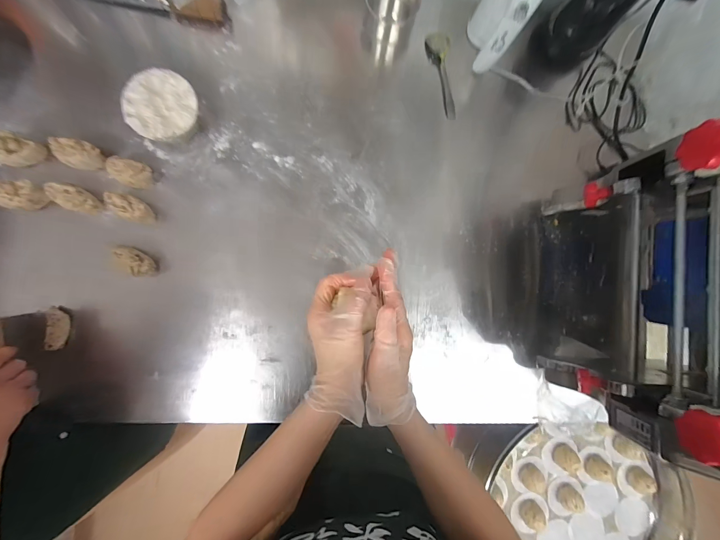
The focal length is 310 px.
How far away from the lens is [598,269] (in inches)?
23.93

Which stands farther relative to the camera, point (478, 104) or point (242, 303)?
point (478, 104)

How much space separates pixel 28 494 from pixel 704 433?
86.6cm

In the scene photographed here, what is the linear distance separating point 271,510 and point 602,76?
0.860 m

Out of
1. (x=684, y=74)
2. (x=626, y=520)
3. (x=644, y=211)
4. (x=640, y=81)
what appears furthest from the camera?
(x=626, y=520)

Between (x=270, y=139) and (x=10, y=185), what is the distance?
399 mm

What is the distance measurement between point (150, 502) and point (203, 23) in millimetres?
1633

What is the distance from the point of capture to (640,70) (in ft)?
2.056

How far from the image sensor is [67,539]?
44.76 inches

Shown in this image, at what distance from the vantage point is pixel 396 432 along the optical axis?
14.23 inches

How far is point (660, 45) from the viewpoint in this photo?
584mm

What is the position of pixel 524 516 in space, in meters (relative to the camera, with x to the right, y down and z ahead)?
(0.395, 0.593, 0.758)

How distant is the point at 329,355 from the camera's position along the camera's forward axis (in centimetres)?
32.5

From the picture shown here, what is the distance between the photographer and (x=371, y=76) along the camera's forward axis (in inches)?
26.17

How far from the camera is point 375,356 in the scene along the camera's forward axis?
32.3 centimetres

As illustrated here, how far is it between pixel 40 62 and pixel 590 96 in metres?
1.058

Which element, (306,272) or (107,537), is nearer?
(306,272)

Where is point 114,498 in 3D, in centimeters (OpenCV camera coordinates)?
(-95.4, 88.8, 122.1)

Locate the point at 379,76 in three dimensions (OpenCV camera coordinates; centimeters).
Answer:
(4.1, -40.6, 66.0)

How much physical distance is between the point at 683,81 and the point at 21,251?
1.338 metres

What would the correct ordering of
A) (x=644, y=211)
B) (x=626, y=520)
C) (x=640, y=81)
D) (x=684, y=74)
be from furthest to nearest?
1. (x=626, y=520)
2. (x=640, y=81)
3. (x=684, y=74)
4. (x=644, y=211)

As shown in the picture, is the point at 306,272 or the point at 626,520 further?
the point at 626,520

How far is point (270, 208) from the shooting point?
559 mm
